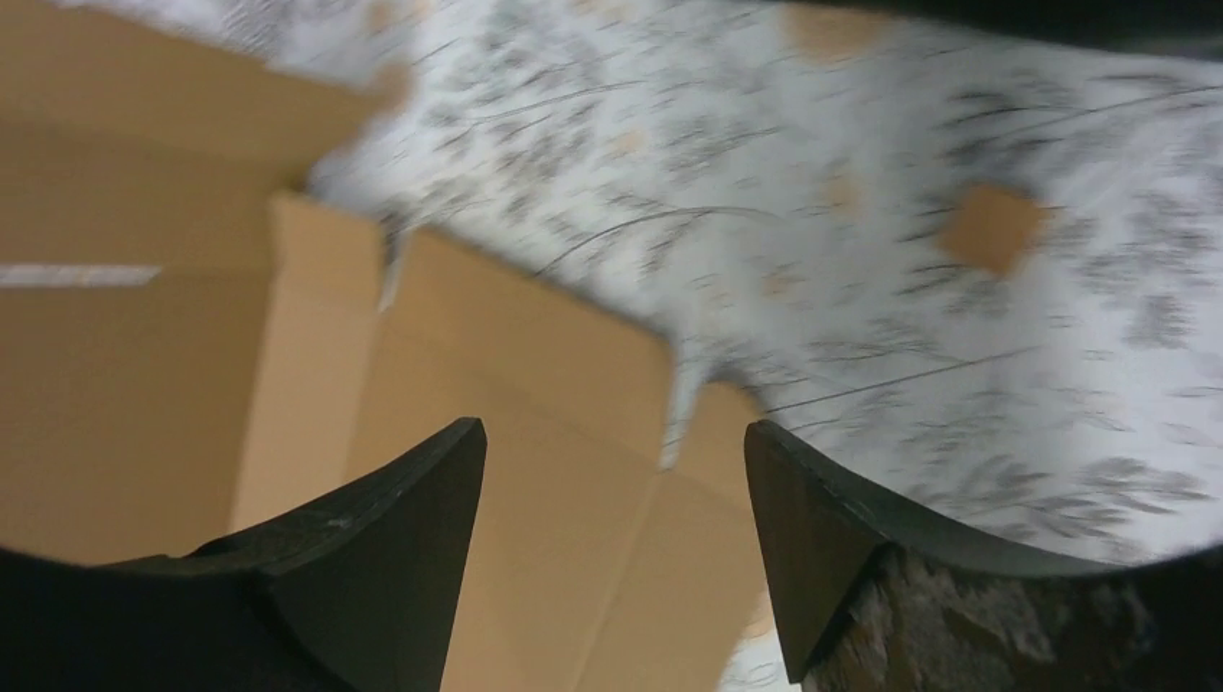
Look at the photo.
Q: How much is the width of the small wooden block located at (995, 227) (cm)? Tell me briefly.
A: Around 2.6 cm across.
